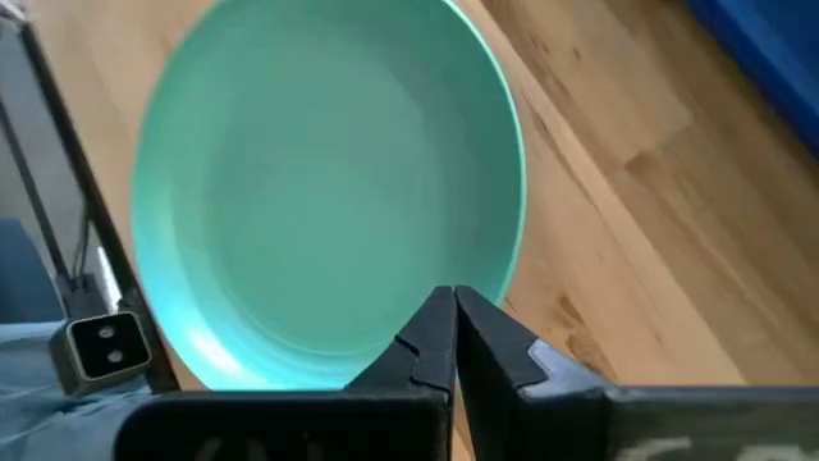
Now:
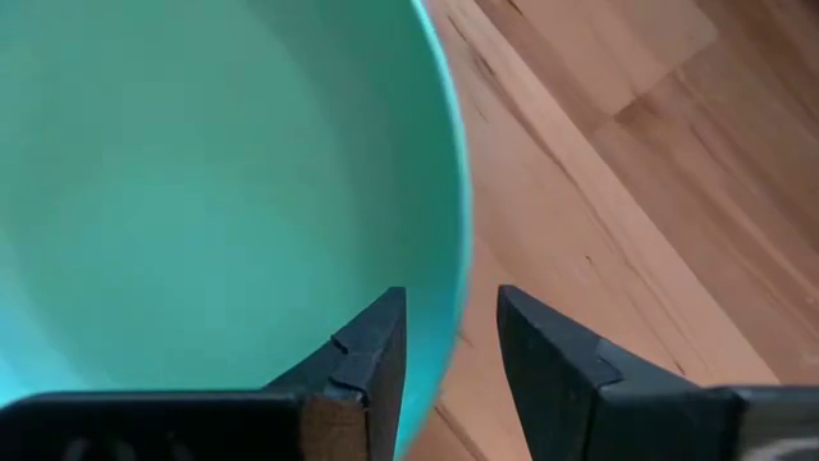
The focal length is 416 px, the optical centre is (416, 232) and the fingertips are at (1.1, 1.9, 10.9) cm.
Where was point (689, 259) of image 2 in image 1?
[668, 263]
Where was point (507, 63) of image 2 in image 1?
[555, 123]
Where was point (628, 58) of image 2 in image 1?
[635, 128]
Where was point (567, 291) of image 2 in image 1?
[584, 278]
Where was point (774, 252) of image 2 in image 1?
[726, 264]
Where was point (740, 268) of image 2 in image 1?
[705, 272]
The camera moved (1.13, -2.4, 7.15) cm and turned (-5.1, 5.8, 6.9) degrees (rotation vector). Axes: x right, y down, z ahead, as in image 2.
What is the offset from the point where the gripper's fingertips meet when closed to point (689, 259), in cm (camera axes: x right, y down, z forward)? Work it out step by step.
Same point in image 1: (668, 263)
Lens distortion: small
With the camera's turn undone = (668, 263) rotated by (5.1, -5.8, -6.9) degrees = (613, 199)
Parallax in x = 613 - 689 = -76 px
Pixels from centre = 613 - 416 = 197 px
Depth = (focal length * move right - pixels from centre * move ahead) / parallax = (416 * 1.13 - 197 * 7.15) / (-76) = (470.08 - 1408.55) / (-76) = -938.47 / (-76) = 12.3 cm
Right of the camera = (x - centre x) * depth / focal length = (689 - 416) * 12.3 / 416 = 8.1 cm
Down from the camera = (y - centre y) * depth / focal length = (259 - 232) * 12.3 / 416 = 0.8 cm
Offset = (right, down, depth) - fingertips = (8.1, 0.8, 12.3) - (1.1, 1.9, 10.9) = (7.0, -1.1, 1.4) cm
Between the fingers? no
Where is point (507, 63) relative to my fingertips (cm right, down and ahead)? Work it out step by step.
Same point in image 1: (555, 123)
Lens distortion: small, but the shift is too small to rely on once the turn is undone
Estimated depth ~ 13.1 cm
Right of the camera = (x - centre x) * depth / focal length = (507 - 416) * 13.1 / 416 = 2.9 cm
Down from the camera = (y - centre y) * depth / focal length = (63 - 232) * 13.1 / 416 = -5.3 cm
Offset = (right, down, depth) - fingertips = (2.9, -5.3, 13.1) - (1.1, 1.9, 10.9) = (1.8, -7.2, 2.2) cm
Between the fingers? no
